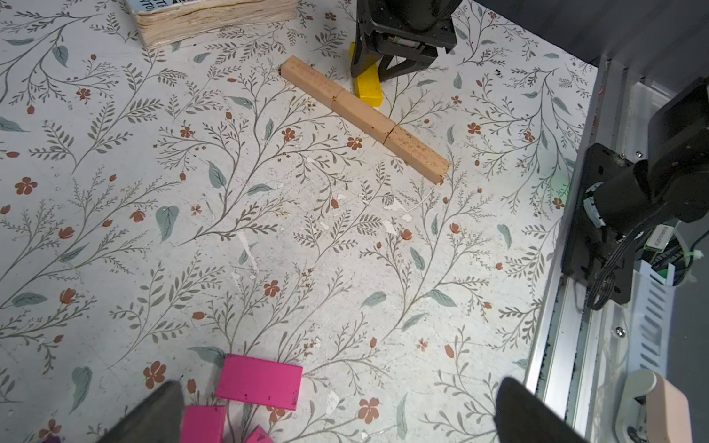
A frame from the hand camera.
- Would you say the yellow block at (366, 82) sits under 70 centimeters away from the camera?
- Yes.
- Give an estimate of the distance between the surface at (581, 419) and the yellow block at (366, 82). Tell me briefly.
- The distance from the surface at (581, 419) to the yellow block at (366, 82) is 38.1 centimeters.
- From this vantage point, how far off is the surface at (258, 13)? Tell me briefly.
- From the lens, the surface at (258, 13) is about 39.1 centimeters away.
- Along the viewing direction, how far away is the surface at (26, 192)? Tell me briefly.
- From where the picture was taken, the surface at (26, 192) is about 26.2 centimeters away.
